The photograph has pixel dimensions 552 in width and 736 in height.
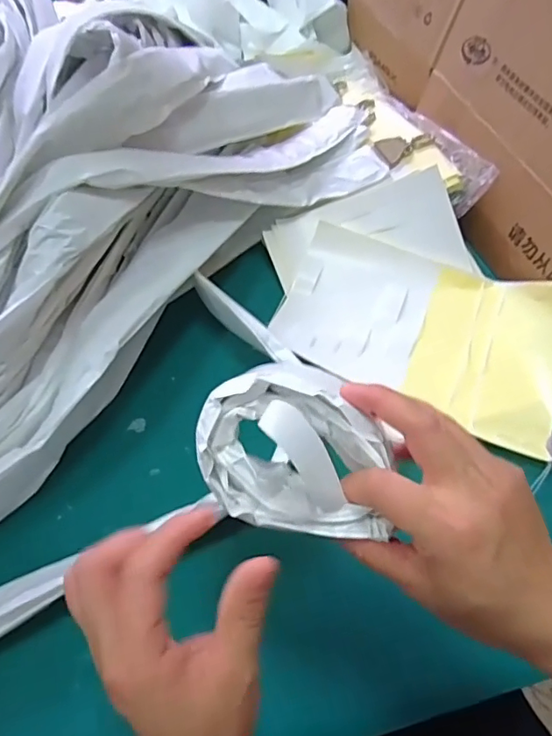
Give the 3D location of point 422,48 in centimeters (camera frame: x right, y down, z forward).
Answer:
(17.6, -38.3, 63.5)

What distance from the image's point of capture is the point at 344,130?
0.632m

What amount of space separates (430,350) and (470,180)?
20.7cm

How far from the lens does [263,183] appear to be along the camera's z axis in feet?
1.929

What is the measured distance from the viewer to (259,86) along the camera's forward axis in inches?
24.45

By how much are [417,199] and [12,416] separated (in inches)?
17.68

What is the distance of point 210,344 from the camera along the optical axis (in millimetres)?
528

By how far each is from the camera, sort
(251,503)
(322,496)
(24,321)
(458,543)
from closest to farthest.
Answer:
(458,543)
(322,496)
(251,503)
(24,321)

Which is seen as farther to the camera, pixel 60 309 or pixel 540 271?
pixel 540 271

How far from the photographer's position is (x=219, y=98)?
1.911ft

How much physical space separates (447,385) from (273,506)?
0.929ft

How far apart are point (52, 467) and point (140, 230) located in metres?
0.246

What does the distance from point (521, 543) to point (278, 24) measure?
785 millimetres

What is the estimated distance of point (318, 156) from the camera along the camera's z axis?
1.997 ft

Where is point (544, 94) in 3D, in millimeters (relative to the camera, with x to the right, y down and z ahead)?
(253, -258, 499)

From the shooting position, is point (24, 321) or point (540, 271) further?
point (540, 271)

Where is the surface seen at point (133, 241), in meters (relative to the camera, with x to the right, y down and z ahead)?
(-0.143, -0.127, 0.532)

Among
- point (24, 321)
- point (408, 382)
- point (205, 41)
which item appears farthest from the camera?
point (205, 41)

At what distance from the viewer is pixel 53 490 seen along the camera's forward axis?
45.2 cm

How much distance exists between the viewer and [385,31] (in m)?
0.690

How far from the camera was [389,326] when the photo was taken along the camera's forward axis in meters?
0.535

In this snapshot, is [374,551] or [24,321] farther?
[24,321]

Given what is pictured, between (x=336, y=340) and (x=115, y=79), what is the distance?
0.304m
